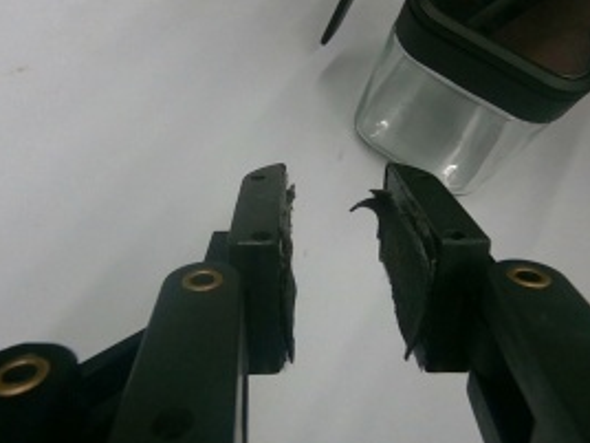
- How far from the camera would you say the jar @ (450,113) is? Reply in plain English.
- The camera sees the jar @ (450,113) at a depth of 20.0 centimeters.
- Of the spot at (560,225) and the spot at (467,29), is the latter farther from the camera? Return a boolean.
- false
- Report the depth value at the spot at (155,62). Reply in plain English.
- From the look of it, the spot at (155,62) is 23.3 centimeters from the camera.
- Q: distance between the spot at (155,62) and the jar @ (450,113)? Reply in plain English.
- Going straight from the spot at (155,62) to the jar @ (450,113) covers 14.2 centimeters.
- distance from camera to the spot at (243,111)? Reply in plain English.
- From the lens, the spot at (243,111) is about 23.3 centimeters away.
